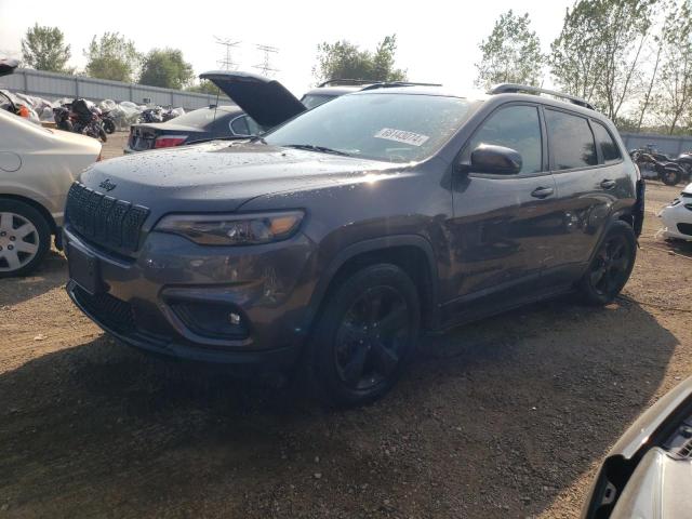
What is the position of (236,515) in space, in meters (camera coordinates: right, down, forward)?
(-0.43, 1.01, 2.20)

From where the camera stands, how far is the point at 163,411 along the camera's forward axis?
114 inches

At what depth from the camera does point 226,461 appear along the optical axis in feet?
8.32

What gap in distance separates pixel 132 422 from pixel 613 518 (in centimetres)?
222

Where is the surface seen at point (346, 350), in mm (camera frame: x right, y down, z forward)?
(3, 474, 2904)

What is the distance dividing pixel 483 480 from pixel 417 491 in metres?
0.34

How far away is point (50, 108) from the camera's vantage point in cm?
2333

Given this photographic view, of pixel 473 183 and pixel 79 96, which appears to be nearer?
pixel 473 183

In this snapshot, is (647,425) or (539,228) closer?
(647,425)

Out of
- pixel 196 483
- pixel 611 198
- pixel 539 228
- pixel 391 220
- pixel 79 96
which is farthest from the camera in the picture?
pixel 79 96

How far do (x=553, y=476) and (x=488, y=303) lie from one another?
123 centimetres

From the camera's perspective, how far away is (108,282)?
265 centimetres

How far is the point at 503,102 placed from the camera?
144 inches

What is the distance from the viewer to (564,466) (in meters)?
2.71

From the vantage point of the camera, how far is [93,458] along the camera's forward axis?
248 centimetres

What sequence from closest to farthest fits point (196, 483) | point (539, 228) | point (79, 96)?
point (196, 483)
point (539, 228)
point (79, 96)

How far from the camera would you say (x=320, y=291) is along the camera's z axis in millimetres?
2607

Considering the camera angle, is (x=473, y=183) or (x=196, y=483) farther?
(x=473, y=183)

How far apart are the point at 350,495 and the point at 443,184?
1696 millimetres

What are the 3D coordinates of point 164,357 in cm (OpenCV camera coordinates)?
(-82, 44, 253)

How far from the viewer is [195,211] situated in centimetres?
244

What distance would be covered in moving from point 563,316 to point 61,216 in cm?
451

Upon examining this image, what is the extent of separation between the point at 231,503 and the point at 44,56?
7748 centimetres
